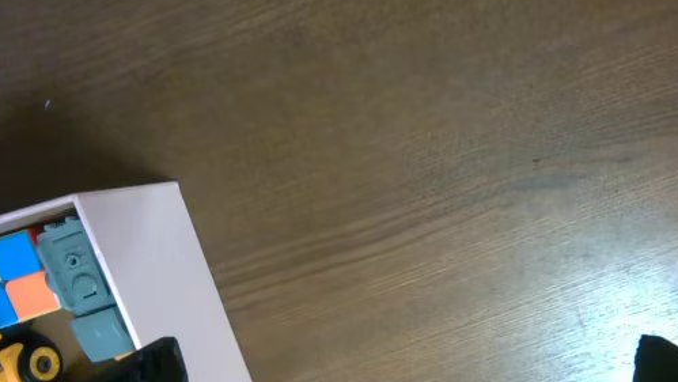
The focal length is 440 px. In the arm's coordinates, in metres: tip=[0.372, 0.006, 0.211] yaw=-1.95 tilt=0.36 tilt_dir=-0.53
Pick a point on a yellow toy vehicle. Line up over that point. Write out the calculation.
Yellow toy vehicle: pixel (14, 365)
Spot straight below the gripper: (382, 226)
Error right in the picture ≈ -0.233 m
Error up in the picture ≈ -0.083 m
Picture right, in the arm's axes = (cos(yaw), sin(yaw)) = (cos(-1.95), sin(-1.95)) = (-0.370, -0.929)
Picture up, in the arm's axes = (-sin(yaw), cos(yaw)) = (0.929, -0.370)
Move = error right * picture right + error up * picture up = -0.233 * (-0.370, -0.929) + (-0.083) * (0.929, -0.370) = (0.009, 0.247) m
Goal = tip + move = (0.372, 0.006) + (0.009, 0.247) = (0.381, 0.253) m
Length of the move = sqrt(0.009^2 + 0.247^2) = 0.247 m
Lined up already (within 0.02 m)? 0.247 >= 0.02, so no
